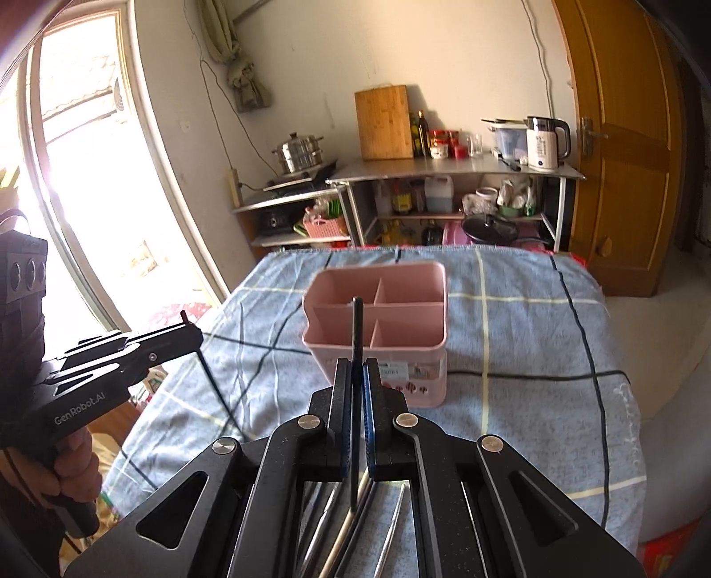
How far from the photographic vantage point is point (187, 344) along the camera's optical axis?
15.0 centimetres

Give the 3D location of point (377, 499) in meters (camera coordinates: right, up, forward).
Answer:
(0.024, -0.209, 0.228)

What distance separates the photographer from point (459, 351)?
35.4 cm

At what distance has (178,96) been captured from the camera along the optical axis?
0.937 m

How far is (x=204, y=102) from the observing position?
1098mm

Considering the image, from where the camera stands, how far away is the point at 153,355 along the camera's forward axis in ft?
0.417

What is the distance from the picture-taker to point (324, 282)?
327 millimetres

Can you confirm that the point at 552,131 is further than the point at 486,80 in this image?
No

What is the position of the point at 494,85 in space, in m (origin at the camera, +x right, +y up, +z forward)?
(0.755, 1.141, 0.983)

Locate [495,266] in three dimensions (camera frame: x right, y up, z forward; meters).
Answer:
(0.271, 0.061, 0.473)

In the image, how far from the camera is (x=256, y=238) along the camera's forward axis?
166.7cm

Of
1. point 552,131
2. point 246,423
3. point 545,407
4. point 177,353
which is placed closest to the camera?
point 177,353

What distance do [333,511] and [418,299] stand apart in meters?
0.259

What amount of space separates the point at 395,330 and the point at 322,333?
85 millimetres

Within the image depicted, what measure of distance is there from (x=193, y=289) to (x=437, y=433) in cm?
267.8

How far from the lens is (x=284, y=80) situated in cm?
129.8

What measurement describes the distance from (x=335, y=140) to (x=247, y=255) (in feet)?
3.032

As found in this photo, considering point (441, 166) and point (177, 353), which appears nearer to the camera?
point (177, 353)

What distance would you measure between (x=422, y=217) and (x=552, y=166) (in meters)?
0.807

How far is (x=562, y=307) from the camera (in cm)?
35.3

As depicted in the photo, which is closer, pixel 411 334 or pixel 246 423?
pixel 411 334

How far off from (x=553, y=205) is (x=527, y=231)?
0.216 m

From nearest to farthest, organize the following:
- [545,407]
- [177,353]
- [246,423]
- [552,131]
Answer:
1. [177,353]
2. [545,407]
3. [246,423]
4. [552,131]
